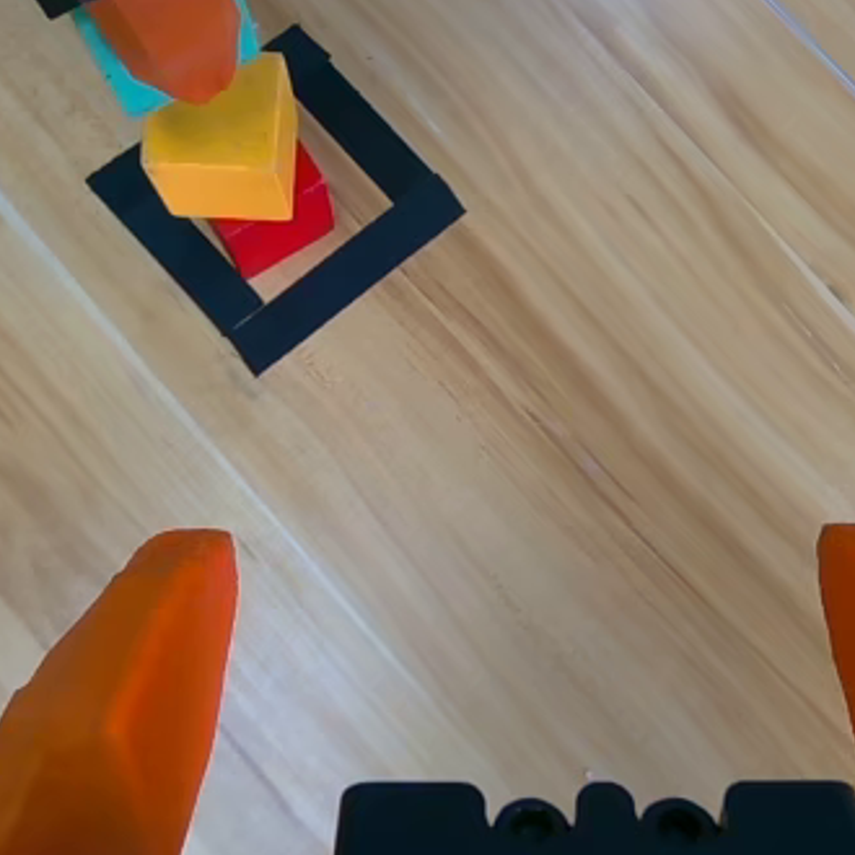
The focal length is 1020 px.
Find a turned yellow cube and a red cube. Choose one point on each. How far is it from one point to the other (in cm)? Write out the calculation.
Turned yellow cube: pixel (221, 154), depth ≈ 30.5 cm
Red cube: pixel (257, 244), depth ≈ 36.9 cm
Offset in the image plane ≈ 1.2 cm
Depth offset = 36.9 - 30.5 = 6.4 cm
Distance = √(offset in the image plane² + depth offset²) = √(1.2² + 6.4²) = 6.5 cm
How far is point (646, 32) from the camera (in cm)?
40.5
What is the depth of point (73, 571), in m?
0.361
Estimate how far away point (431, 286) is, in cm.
38.4
